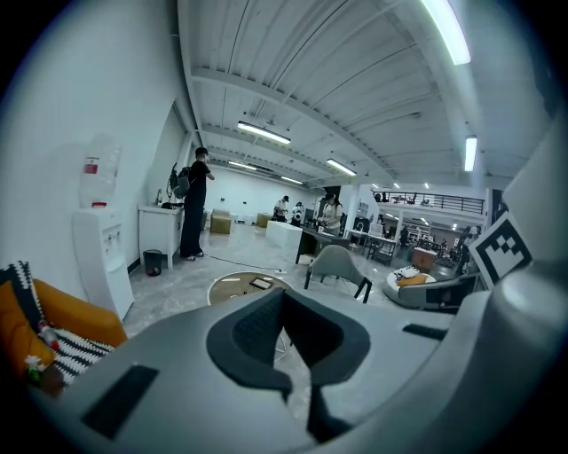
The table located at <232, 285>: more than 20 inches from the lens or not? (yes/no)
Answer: yes
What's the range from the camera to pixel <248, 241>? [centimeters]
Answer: Roughly 365.5 centimeters.
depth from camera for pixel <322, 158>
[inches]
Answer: Its depth is about 158.8 inches.
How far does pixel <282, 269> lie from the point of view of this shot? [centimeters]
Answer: Maybe 231.4 centimeters.
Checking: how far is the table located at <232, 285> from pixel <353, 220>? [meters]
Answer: Around 5.171 meters.
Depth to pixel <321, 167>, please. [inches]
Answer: Estimated at 177.6 inches.
